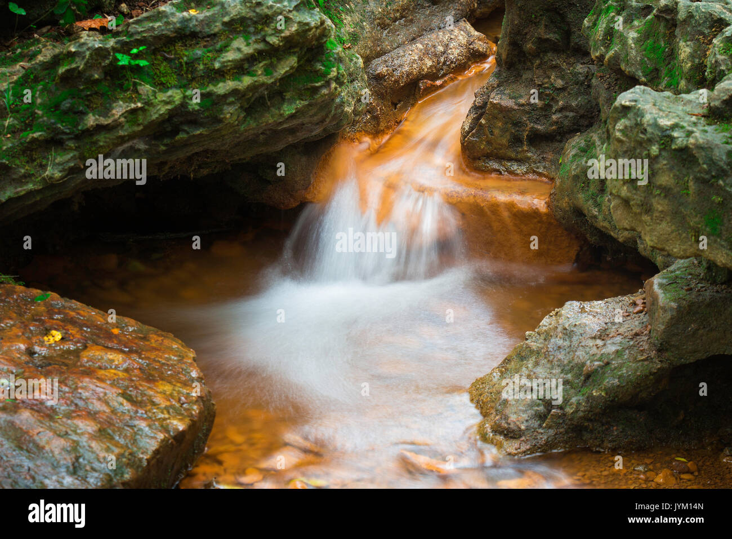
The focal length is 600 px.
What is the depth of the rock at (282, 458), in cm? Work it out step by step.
Edge pixels: (260, 468), (299, 449)
Physical span ≈ 29.2 cm
Apparent span = √((299 − 260)² + (468 − 449)²) = 43 px
Depth = focal length × physical span ÷ apparent span = 600 × 29.2 ÷ 43 = 407.4 cm
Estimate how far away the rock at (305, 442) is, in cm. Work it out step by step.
Edge pixels: (283, 436), (323, 451)
Physical span ≈ 30.6 cm
Apparent span = √((323 − 283)² + (451 − 436)²) = 43 px
Depth = focal length × physical span ÷ apparent span = 600 × 30.6 ÷ 43 = 427.0 cm
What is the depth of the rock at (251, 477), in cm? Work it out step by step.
Edge pixels: (238, 482), (262, 472)
Physical span ≈ 16.6 cm
Apparent span = √((262 − 238)² + (482 − 472)²) = 26 px
Depth = focal length × physical span ÷ apparent span = 600 × 16.6 ÷ 26 = 383.1 cm
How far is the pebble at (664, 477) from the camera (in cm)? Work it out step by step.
Edge pixels: (653, 480), (676, 480)
Physical span ≈ 14.4 cm
Apparent span = 676 − 653 = 23 px
Depth = focal length × physical span ÷ apparent span = 600 × 14.4 ÷ 23 = 375.7 cm
